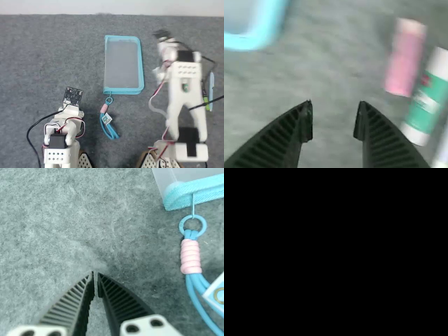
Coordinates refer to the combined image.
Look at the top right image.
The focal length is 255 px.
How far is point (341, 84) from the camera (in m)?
0.221
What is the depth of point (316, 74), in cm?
21.8
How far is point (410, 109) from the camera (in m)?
0.231
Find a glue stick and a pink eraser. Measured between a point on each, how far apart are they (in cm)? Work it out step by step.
Glue stick: pixel (432, 95), depth ≈ 21.1 cm
Pink eraser: pixel (405, 56), depth ≈ 20.3 cm
Gap across the image ≈ 4.0 cm
Depth gap = 21.1 - 20.3 = 0.8 cm
Straight-line distance = √(gap across the image² + depth gap²) = √(4.0² + 0.8²) = 4.1 cm
